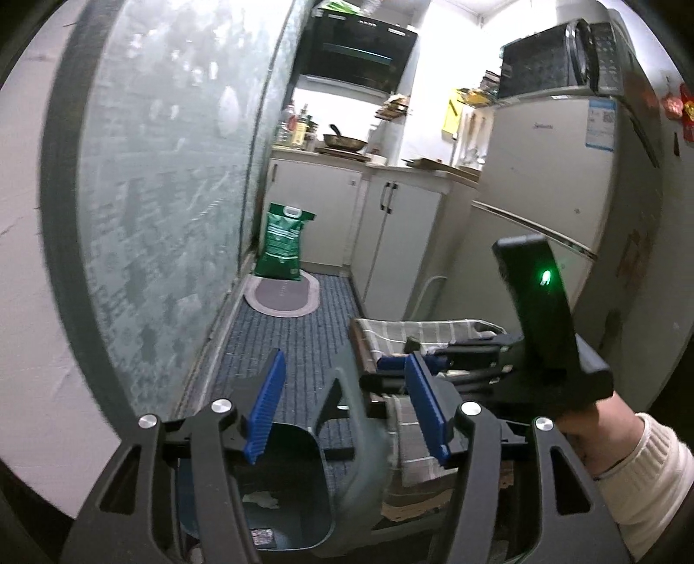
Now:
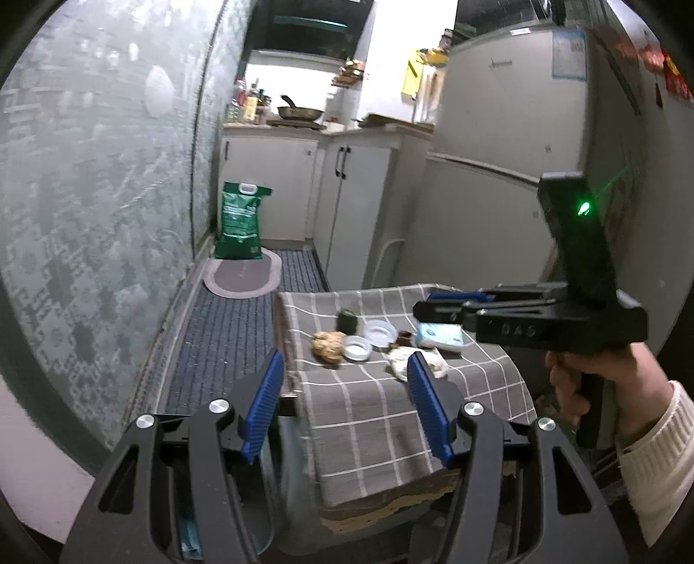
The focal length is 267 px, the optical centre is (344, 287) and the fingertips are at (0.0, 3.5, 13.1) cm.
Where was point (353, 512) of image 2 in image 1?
[414, 498]
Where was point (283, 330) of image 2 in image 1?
[364, 350]
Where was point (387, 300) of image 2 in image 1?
[440, 331]
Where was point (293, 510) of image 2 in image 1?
[353, 502]
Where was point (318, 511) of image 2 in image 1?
[387, 497]
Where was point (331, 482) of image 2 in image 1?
[409, 467]
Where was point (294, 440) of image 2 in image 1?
[376, 437]
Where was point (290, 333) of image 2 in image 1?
[372, 353]
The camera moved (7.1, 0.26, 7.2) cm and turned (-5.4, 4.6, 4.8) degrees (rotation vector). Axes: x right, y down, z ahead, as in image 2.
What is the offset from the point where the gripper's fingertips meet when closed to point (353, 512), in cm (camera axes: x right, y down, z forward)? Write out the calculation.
Match in image 1: (414, 498)
Lens distortion: large, but it has little effect on this depth
Without the rotation = (414, 498) rotated by (5.4, -4.6, -4.8) degrees = (403, 451)
Parallax in y = 451 - 512 = -61 px
Pixels from centre = 451 - 287 = 164 px
Depth = (focal length * move down - pixels from centre * move ahead) / parallax = (267 * 0.26 - 164 * 7.2) / (-61) = (69.42 - 1180.8) / (-61) = -1111.38 / (-61) = 18.2 cm
Right of the camera ≈ 0.9 cm
Down from the camera ≈ 20.8 cm
Offset = (right, down, depth) - fingertips = (0.9, 20.8, 18.2) - (0.0, 3.5, 13.1) = (0.9, 17.3, 5.1) cm
Between the fingers? no
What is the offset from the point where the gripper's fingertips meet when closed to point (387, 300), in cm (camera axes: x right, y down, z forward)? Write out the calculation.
Match in image 1: (440, 331)
Lens distortion: too large to triangulate
Depth by eye ≈ 36.8 cm
Right of the camera = (x - centre x) * depth / focal length = (387 - 344) * 36.8 / 267 = 5.9 cm
Down from the camera = (y - centre y) * depth / focal length = (300 - 287) * 36.8 / 267 = 1.8 cm
Offset = (right, down, depth) - fingertips = (5.9, 1.8, 36.8) - (0.0, 3.5, 13.1) = (5.9, -1.7, 23.7) cm
Between the fingers? no
